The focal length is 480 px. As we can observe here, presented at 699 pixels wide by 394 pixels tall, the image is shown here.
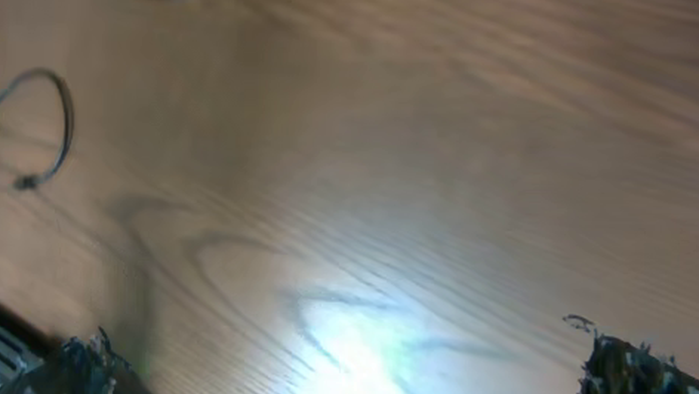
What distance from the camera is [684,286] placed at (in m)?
0.321

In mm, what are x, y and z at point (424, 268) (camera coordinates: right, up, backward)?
(58, -56, -377)

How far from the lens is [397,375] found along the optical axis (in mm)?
381

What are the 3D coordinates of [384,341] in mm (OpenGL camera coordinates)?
(28, -116, -385)

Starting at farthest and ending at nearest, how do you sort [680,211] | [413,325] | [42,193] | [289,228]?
[42,193]
[289,228]
[413,325]
[680,211]

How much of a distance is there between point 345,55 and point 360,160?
89 millimetres

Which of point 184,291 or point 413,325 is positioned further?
point 184,291

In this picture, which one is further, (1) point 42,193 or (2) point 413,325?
(1) point 42,193

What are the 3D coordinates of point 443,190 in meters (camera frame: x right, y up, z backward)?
(0.072, 0.005, -0.375)

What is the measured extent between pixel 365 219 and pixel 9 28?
47.5cm

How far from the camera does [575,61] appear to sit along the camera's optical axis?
1.142ft

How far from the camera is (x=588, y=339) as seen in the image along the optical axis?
0.338m

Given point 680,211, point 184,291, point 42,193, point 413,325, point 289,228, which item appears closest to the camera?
point 680,211

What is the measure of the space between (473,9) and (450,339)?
253 mm

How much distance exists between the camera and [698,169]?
0.322 meters

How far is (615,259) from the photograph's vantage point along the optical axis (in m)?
0.335

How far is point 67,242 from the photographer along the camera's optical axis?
0.499 m

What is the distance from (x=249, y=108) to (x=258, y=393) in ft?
0.835

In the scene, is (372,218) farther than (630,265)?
Yes

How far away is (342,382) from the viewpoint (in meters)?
0.395

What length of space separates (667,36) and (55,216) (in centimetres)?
57.4

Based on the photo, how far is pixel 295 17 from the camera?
0.421 meters

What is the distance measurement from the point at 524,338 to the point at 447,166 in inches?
5.47
